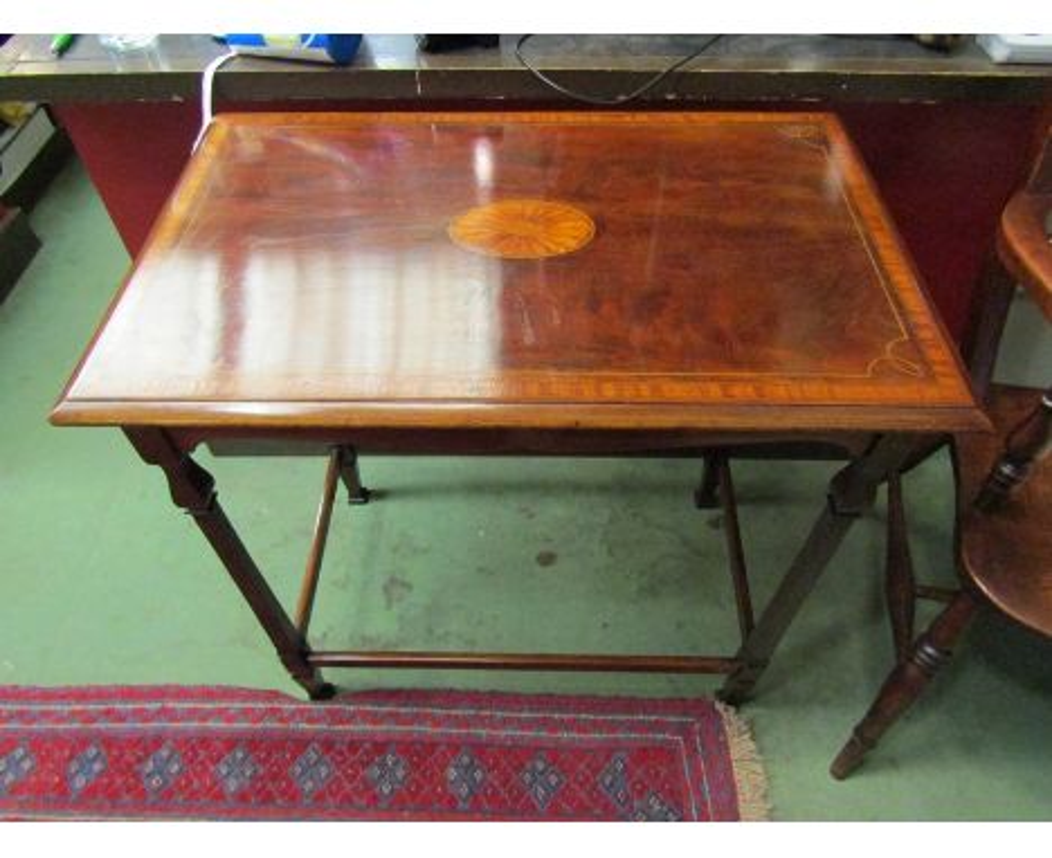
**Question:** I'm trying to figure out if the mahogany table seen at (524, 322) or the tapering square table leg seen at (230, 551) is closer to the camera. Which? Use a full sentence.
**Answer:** Measured from the camera, the closer of the mahogany table seen at (524, 322) and the tapering square table leg seen at (230, 551) is the mahogany table.

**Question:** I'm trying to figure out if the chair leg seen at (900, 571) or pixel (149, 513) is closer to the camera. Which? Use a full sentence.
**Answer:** Measured from the camera, the closer of the chair leg seen at (900, 571) and pixel (149, 513) is the chair leg seen at (900, 571).

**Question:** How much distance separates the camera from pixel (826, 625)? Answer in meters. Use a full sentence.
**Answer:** From the viewpoint of this photo, pixel (826, 625) is 1.387 m away.

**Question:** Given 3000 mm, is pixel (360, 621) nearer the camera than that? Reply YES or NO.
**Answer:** YES

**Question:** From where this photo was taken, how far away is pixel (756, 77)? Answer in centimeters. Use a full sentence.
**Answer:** The depth of pixel (756, 77) is 118.5 cm.

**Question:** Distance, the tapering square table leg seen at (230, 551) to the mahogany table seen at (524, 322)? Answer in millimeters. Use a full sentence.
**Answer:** distance from the tapering square table leg seen at (230, 551) to the mahogany table seen at (524, 322) is roughly 433 mm

